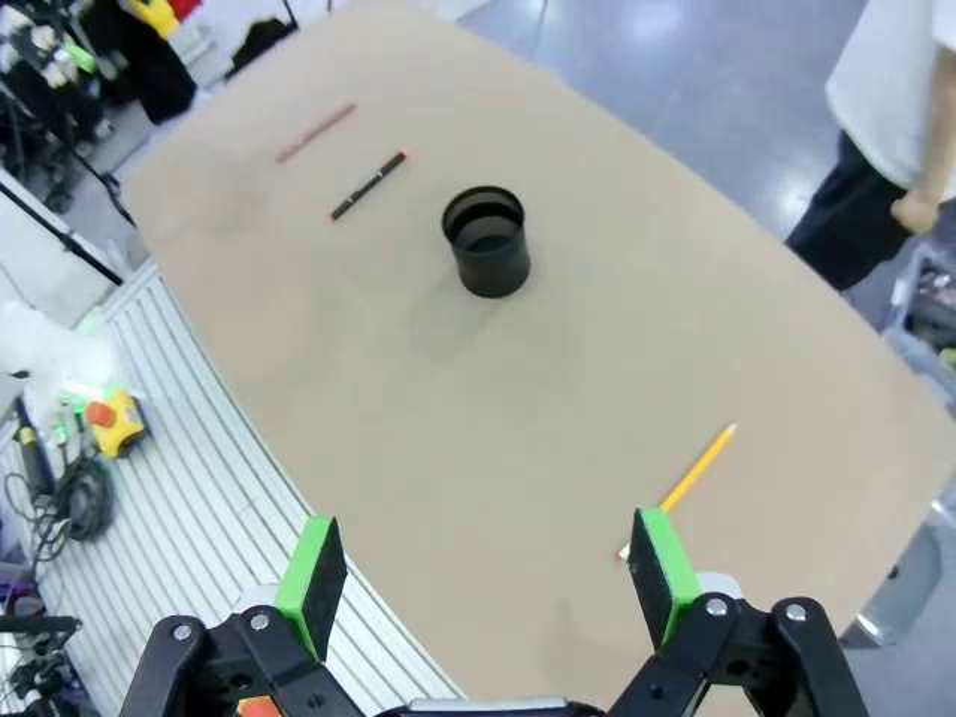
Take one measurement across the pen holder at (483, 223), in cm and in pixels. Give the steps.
Actual span ≈ 12.1 cm
Opposite edges: (479, 187), (492, 298)
Span in pixels = √((492 - 479)² + (298 - 187)²) = 112 px
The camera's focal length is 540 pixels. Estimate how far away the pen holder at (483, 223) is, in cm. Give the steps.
Depth = focal length · actual span / span in pixels = 540 · 12.1 / 112 = 58.3 cm
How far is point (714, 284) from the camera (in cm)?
56.7
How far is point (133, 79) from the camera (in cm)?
141.4
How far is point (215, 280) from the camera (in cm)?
66.3
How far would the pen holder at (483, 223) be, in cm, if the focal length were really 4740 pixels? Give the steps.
Depth = focal length · actual span / span in pixels = 4740 · 12.1 / 112 = 512.1 cm
